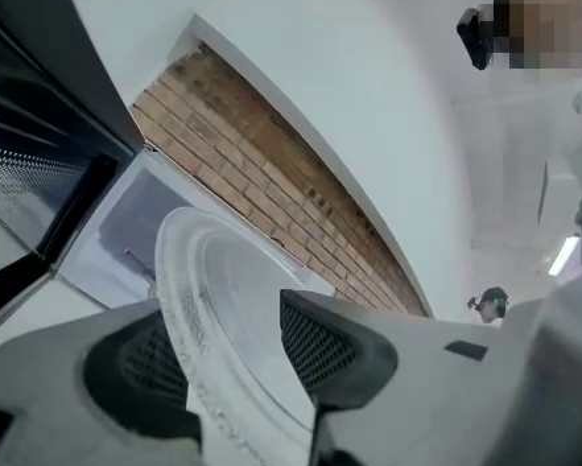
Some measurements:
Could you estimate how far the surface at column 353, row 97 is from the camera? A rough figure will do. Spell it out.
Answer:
Sixty-seven centimetres
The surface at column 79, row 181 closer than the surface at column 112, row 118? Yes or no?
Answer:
No
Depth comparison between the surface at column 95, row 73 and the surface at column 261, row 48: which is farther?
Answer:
The surface at column 261, row 48
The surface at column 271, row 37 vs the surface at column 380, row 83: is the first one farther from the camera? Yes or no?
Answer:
No
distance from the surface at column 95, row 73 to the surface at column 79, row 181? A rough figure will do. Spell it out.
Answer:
Fourteen centimetres
